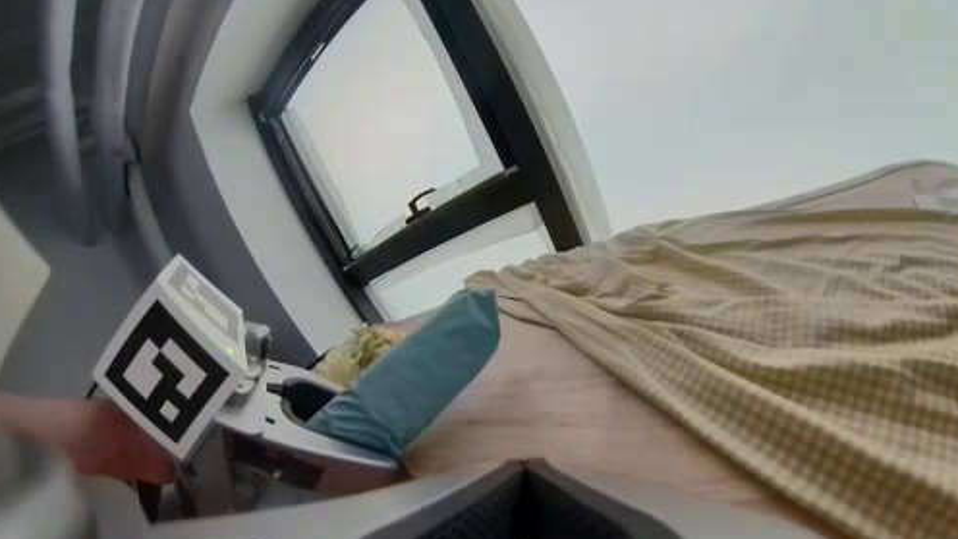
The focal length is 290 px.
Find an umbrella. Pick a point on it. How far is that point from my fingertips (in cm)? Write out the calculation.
Where the fingertips would meet: pixel (502, 450), depth ≈ 10.7 cm
Umbrella: pixel (414, 375), depth ≈ 19.7 cm
Forward = object depth - fingertip depth = 19.7 - 10.7 = 9.0 cm
Right of the fingertips ≈ -6.8 cm
Down from the fingertips ≈ -0.9 cm
Straight-line distance = √(forward² + right² + down²) = √(9.0² + (-6.8)² + (-0.9)²) = 11.3 cm
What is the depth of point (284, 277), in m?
0.883
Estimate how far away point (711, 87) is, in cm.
51.0
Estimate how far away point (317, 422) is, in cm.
17.0
